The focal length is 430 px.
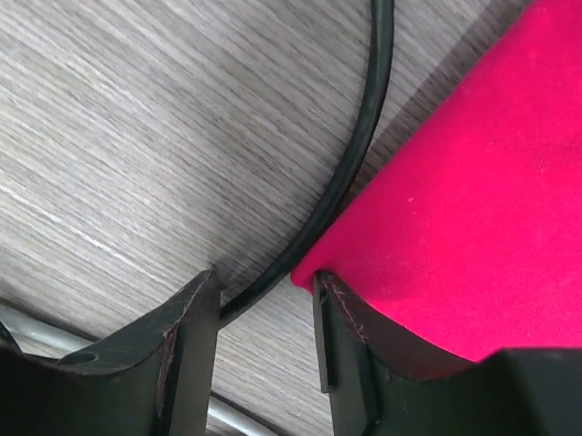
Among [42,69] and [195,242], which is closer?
[42,69]

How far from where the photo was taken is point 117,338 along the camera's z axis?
0.277 ft

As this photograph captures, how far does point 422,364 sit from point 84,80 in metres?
0.115

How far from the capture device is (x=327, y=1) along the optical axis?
0.385 ft

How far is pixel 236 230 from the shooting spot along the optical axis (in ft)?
0.470

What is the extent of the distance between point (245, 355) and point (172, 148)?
83mm

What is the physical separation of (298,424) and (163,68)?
148mm

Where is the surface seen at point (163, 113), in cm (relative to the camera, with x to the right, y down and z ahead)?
(-3.8, -3.1, 12.7)

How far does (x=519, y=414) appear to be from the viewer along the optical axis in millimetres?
34

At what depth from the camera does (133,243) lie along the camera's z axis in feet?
0.471

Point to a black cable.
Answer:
(368, 131)

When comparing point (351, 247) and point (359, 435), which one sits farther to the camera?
point (351, 247)

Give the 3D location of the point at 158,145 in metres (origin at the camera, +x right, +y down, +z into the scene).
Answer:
(-0.041, -0.022, 0.131)

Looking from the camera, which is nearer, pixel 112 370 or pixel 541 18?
pixel 112 370

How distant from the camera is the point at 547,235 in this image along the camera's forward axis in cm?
13.9

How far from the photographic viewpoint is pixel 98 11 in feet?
0.379

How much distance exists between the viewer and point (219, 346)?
0.532 feet

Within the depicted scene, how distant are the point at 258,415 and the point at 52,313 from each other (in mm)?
91
